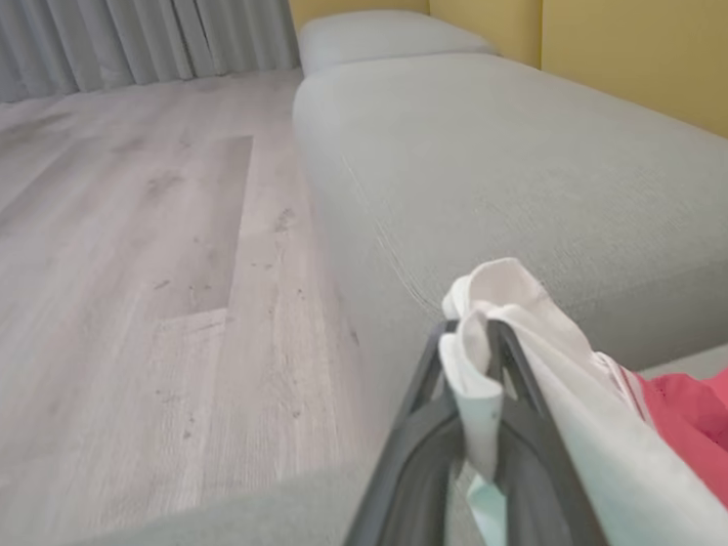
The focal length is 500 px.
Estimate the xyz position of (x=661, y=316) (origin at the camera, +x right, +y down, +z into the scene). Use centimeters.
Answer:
(26.1, 3.7, 40.0)

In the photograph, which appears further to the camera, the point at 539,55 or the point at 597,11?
the point at 539,55

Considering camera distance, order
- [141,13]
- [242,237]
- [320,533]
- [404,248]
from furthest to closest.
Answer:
[141,13]
[242,237]
[404,248]
[320,533]

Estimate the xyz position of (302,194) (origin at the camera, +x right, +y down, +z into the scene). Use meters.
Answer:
(-0.169, -0.226, 1.517)

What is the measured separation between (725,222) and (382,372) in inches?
14.67

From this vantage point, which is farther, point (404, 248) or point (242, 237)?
point (242, 237)

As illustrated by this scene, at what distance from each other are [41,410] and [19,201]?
3.564 feet

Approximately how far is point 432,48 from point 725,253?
4.056ft

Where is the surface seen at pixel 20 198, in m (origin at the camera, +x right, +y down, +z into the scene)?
(-1.048, -0.229, 1.774)

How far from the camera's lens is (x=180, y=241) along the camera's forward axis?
1353 millimetres

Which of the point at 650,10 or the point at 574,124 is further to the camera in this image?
the point at 650,10

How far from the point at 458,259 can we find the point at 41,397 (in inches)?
31.63

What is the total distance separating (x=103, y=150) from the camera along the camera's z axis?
2.12m

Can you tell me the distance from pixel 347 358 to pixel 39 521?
460 mm

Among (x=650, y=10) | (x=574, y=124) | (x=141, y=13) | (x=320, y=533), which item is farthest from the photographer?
(x=141, y=13)

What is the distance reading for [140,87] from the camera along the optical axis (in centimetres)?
310.4

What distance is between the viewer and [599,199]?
481mm

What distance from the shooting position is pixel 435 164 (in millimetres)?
615

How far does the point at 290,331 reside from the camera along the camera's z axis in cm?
97.4

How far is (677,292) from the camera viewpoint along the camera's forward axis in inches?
15.80

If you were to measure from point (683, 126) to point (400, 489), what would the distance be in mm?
789

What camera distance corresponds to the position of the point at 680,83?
30.94 inches

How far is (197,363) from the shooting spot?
3.064ft
